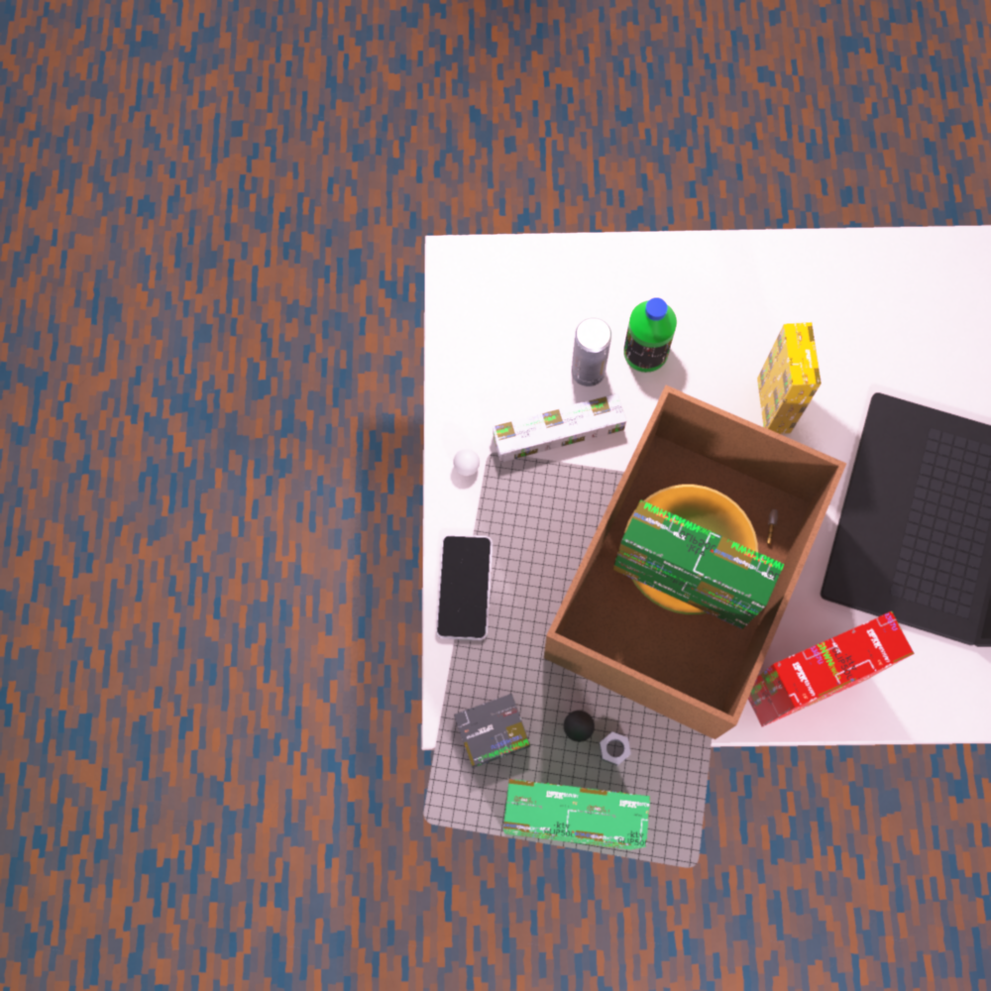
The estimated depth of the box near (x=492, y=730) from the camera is 5.3 feet.
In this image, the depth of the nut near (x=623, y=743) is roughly 5.3 feet.
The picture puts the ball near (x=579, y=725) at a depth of 5.3 feet.
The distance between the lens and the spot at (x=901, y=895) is 7.4 feet.
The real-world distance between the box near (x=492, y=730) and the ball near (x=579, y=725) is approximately 0.4 feet.
